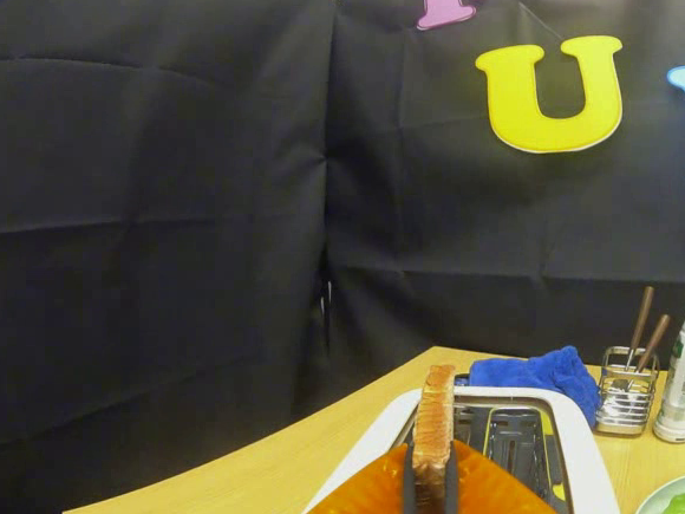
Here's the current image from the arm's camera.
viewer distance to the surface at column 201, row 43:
74.0 cm
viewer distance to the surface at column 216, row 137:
81.2 cm
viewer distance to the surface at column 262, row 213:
91.4 cm
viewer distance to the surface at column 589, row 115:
57.7 cm
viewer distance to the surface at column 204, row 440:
76.6 cm
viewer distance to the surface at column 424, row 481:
10.2 cm
